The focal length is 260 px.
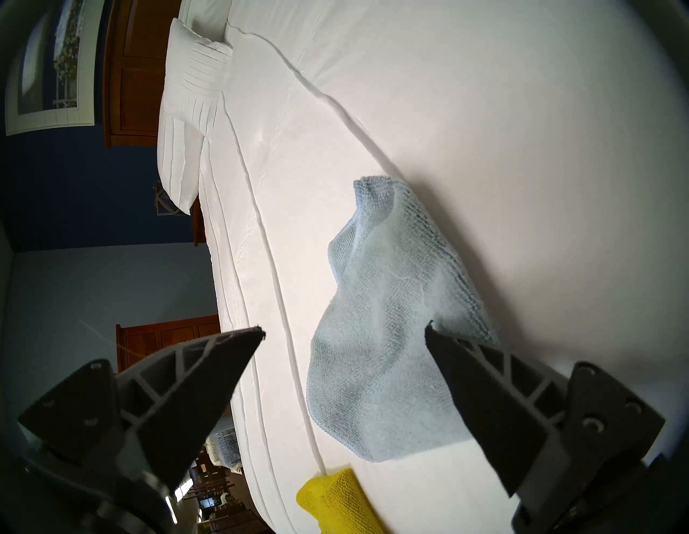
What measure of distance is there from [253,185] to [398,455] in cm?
47.8

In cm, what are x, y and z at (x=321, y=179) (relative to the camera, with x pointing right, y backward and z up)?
(-2.0, -26.3, 8.3)

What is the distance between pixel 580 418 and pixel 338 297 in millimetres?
164

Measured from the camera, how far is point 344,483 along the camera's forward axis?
19.6 cm

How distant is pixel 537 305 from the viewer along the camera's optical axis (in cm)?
10.0

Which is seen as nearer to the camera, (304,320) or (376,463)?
(376,463)

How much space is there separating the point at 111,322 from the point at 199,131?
1.70 m

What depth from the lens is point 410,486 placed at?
150 mm

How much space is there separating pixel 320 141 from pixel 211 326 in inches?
67.84

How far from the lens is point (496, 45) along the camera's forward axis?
0.11 meters

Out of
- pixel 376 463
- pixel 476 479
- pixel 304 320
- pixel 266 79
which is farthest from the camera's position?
pixel 266 79

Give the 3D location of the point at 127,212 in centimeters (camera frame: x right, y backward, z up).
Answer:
(-173.1, -191.1, 39.5)

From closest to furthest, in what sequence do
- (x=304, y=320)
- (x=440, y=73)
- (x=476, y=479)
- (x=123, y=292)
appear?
(x=476, y=479), (x=440, y=73), (x=304, y=320), (x=123, y=292)

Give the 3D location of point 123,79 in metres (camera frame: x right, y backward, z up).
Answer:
(-1.209, -1.146, 1.013)

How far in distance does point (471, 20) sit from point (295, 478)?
1.545 ft

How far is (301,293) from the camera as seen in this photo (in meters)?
0.31

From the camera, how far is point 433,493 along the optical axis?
13.4cm

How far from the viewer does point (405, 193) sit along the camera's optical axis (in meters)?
0.14

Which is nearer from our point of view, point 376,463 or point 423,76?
point 423,76

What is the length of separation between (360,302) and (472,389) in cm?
9.9

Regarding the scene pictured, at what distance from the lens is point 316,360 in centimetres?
19.9

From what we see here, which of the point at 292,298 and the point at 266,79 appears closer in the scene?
the point at 292,298

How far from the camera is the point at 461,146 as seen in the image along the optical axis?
13.0 cm
